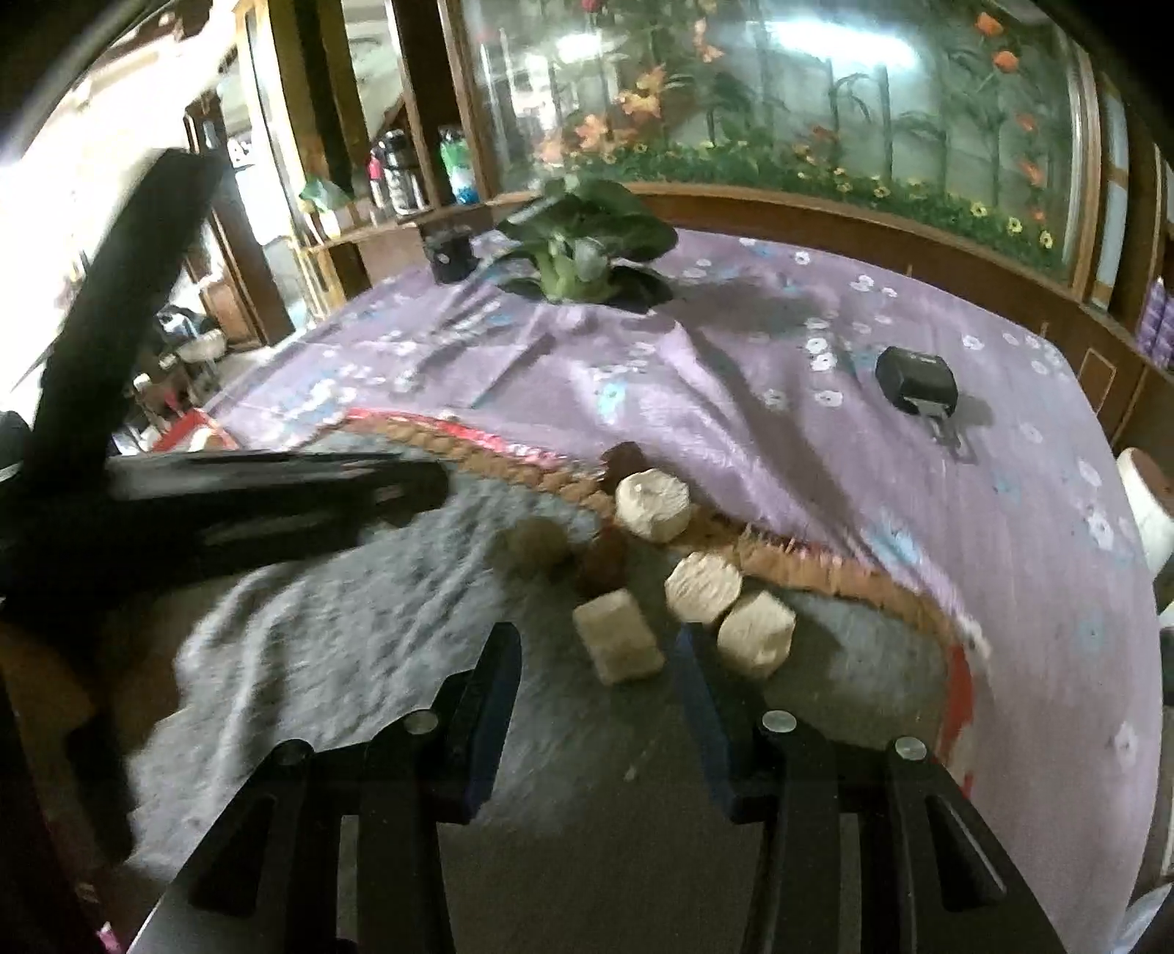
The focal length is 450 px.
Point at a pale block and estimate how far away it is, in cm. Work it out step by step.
Pixel: (618, 637)
Opposite edges: (598, 596), (636, 679)
Span in pixels = sqrt((636 - 598)^2 + (679 - 596)^2) = 91 px
Real span ≈ 2.9 cm
Distance = focal length * real span / span in pixels = 450 * 2.9 / 91 = 14.3 cm
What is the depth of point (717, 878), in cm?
9.7
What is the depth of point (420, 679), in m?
0.15
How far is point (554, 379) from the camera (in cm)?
27.9
